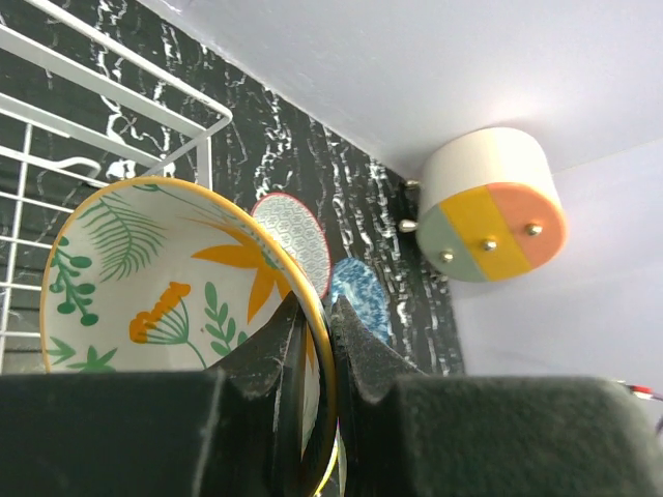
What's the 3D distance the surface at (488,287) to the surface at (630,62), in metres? About 0.473m.
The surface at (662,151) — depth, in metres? I'd say 0.752m.
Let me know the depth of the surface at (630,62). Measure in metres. Its depth is about 0.587m.
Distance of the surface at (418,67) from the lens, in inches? Roughly 22.3in from the viewpoint.
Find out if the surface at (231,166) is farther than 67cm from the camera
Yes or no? No
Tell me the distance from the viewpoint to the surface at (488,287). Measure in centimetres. About 88.6cm from the camera.
